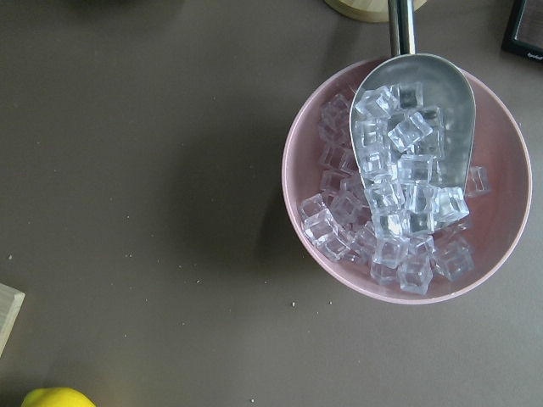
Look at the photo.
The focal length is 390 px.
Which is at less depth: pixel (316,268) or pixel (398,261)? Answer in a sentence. It's pixel (398,261).
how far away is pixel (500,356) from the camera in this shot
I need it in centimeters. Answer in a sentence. That's 39.2 centimeters.
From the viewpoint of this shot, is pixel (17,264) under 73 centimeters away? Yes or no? Yes.
